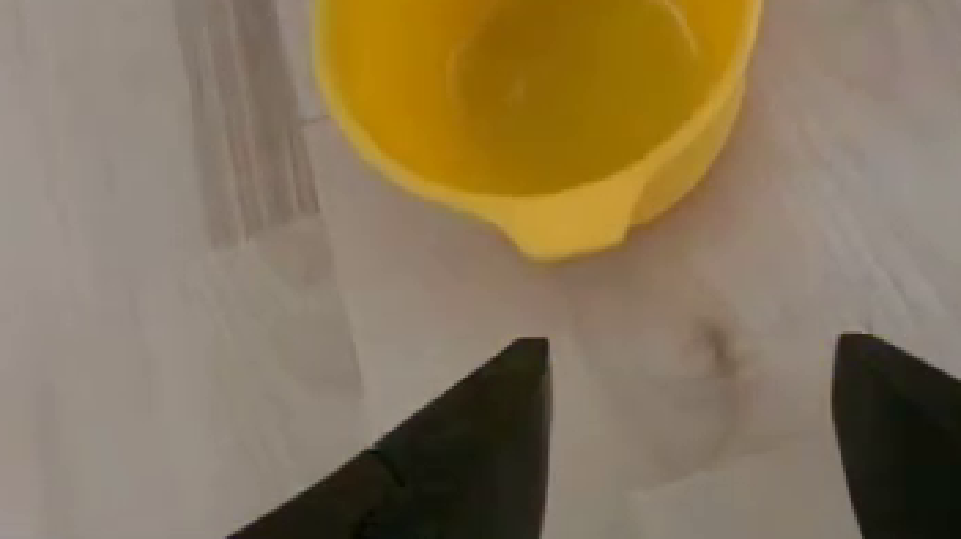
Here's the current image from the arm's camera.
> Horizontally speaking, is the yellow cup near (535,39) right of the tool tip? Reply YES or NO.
NO.
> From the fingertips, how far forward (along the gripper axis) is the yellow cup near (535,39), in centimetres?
Approx. 9.5 centimetres.
